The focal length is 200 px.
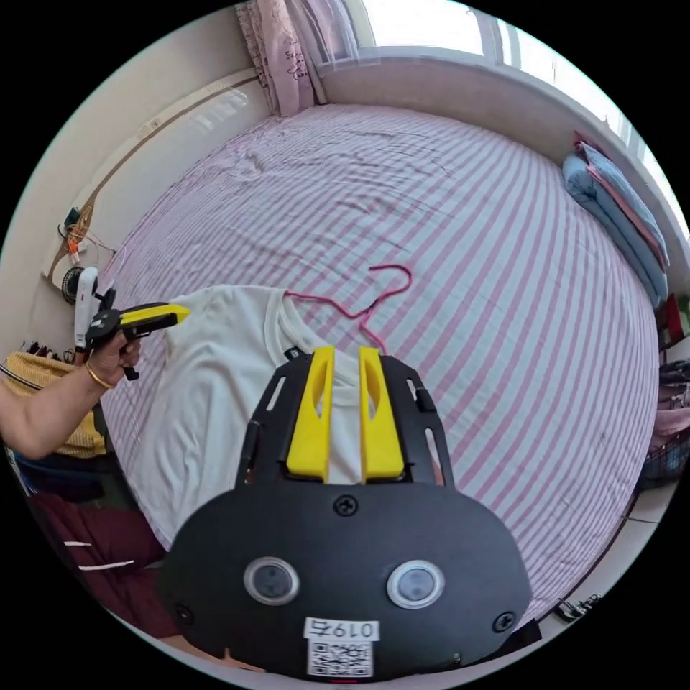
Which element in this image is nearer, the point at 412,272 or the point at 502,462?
the point at 502,462

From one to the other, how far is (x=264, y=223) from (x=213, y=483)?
1.869 feet

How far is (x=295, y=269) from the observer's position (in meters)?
0.352

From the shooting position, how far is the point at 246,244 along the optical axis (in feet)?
1.338

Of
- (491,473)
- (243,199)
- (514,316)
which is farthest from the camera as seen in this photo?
(243,199)

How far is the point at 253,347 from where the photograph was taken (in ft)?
1.036

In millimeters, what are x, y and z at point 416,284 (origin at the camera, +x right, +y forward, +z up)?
(110, 298, 100)

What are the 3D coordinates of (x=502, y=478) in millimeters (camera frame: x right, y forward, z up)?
(223, 199, -186)

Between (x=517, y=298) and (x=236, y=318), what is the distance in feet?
1.654

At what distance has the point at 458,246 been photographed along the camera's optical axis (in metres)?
0.303

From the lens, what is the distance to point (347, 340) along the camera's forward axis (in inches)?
11.52

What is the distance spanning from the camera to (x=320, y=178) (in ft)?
1.424

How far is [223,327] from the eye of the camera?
34.4 cm

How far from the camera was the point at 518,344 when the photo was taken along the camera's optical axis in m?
0.245

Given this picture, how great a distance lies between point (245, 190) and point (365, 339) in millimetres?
677

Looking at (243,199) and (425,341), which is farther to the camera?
(243,199)

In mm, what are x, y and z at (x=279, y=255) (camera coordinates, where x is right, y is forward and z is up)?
(-139, 372, 190)

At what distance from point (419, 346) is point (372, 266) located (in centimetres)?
15.4

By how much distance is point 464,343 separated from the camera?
262 mm

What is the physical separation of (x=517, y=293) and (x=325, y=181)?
1.702 feet

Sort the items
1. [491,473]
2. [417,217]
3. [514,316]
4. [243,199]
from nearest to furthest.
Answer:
[491,473]
[514,316]
[417,217]
[243,199]

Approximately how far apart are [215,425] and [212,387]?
0.068 m

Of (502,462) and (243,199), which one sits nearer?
(502,462)
